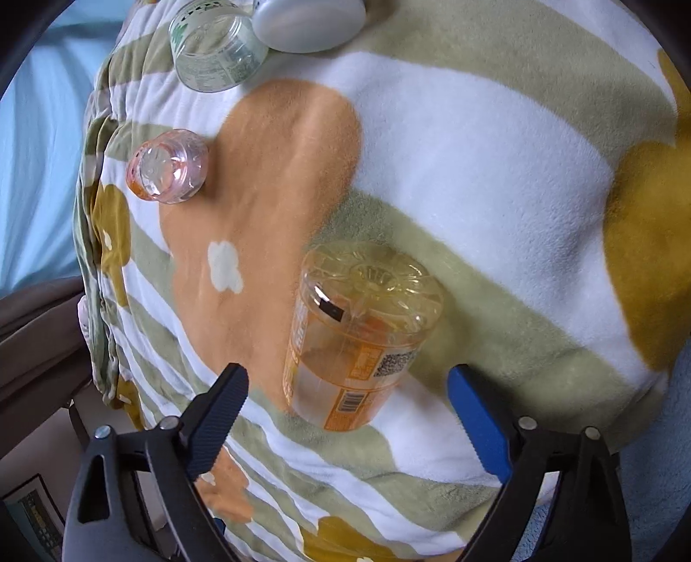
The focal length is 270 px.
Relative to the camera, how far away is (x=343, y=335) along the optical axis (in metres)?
0.10

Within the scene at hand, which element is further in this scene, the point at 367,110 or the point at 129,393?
the point at 129,393

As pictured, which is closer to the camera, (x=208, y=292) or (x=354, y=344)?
(x=354, y=344)

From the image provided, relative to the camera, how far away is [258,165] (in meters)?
0.15

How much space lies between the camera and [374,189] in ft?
0.40

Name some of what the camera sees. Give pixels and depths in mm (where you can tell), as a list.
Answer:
- clear yellow-orange plastic cup (360, 335)
- striped flower blanket (475, 143): 88 mm

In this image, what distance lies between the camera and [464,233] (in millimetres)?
104

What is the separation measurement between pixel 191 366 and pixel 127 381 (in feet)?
1.64

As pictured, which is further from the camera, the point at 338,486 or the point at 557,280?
the point at 338,486

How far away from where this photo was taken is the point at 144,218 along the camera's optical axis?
0.850 ft

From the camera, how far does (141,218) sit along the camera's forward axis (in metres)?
0.26

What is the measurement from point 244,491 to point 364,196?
1.906 ft

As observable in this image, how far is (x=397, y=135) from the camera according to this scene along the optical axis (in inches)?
4.15

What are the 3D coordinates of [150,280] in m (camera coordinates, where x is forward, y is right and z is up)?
(0.294, -0.269, 0.020)

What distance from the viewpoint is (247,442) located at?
1.022 ft

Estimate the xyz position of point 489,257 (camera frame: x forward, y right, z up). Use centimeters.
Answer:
(10.0, 6.1, 1.6)

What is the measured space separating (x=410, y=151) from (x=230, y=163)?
0.431ft

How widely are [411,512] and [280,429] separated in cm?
16.0
